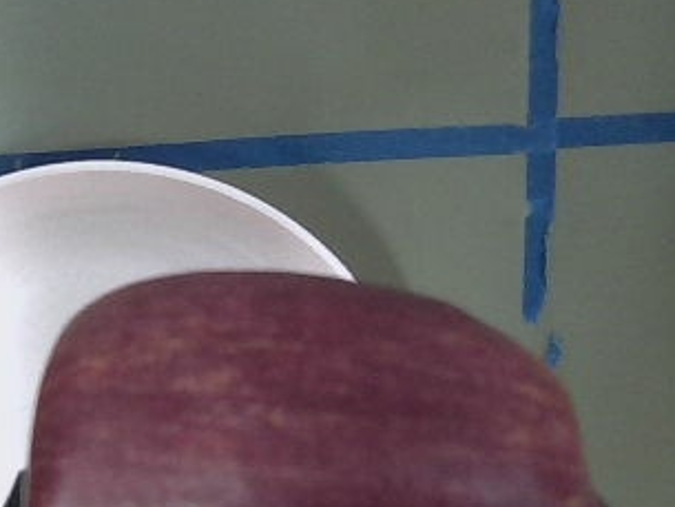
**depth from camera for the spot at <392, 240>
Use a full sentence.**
The camera is separated from the spot at <392, 240> by 0.349 metres.

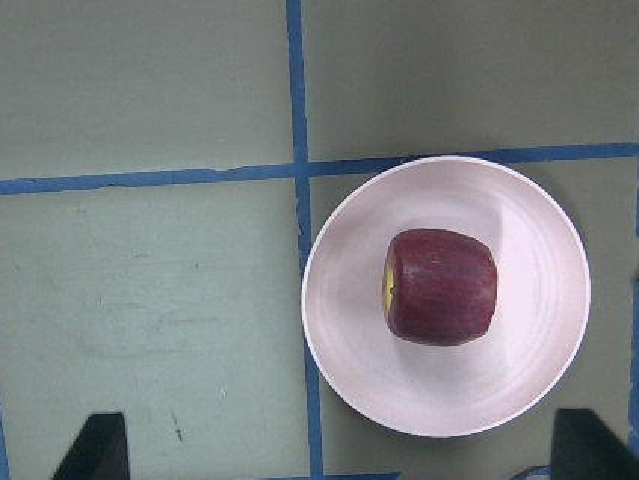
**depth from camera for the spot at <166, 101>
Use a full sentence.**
The camera is separated from the spot at <166, 101> by 0.486 metres.

